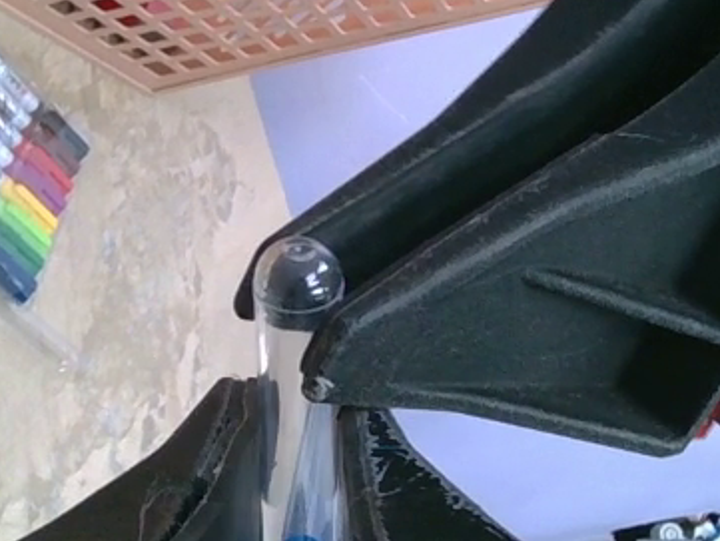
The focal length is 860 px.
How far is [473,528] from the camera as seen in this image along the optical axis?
0.083 meters

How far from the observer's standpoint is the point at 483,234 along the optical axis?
4.48 inches

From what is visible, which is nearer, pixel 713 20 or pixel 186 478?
pixel 186 478

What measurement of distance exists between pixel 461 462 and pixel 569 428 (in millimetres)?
721

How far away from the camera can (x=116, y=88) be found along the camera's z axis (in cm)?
51.6

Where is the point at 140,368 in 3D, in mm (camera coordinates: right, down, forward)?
(-130, 57, 506)

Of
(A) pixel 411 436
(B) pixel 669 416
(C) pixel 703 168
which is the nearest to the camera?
(C) pixel 703 168

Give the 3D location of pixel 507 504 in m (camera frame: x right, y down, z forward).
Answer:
(0.145, 0.230, 0.852)

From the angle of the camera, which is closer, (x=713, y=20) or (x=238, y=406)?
(x=238, y=406)

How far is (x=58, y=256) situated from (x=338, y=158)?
1.041 ft

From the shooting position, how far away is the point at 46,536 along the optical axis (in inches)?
3.16

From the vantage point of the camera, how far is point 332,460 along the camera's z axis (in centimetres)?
12.9

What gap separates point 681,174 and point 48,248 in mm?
359

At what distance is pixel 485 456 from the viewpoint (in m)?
0.832

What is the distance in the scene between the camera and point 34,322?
42.5cm

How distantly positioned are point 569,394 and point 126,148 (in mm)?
430

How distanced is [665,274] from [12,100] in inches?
14.23

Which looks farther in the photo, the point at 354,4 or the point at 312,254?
the point at 354,4

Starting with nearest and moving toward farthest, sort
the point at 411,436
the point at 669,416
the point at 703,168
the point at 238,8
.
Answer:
1. the point at 703,168
2. the point at 669,416
3. the point at 238,8
4. the point at 411,436

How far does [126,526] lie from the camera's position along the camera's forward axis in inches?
3.21

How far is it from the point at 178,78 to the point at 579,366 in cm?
44.0

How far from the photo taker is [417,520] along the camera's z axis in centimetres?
8.4

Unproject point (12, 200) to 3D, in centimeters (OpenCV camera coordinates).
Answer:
(-16.6, -3.3, 40.4)
